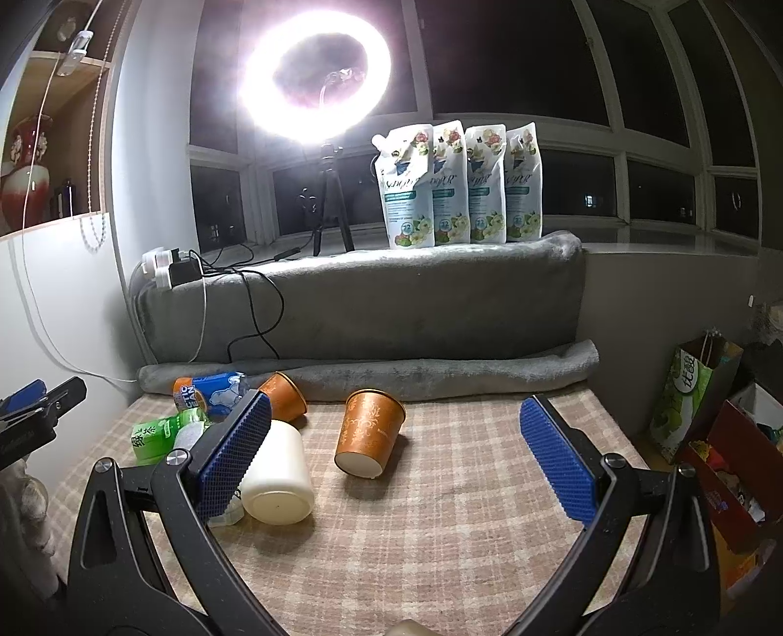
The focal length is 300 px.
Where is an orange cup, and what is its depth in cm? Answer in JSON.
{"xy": [373, 418], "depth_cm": 31.0}
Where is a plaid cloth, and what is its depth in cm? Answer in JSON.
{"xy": [460, 533], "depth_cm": 21.3}
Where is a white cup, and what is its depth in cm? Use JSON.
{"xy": [278, 495], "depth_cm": 21.3}
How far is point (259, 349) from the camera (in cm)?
47.6
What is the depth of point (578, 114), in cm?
94.2
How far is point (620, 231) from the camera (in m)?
1.07
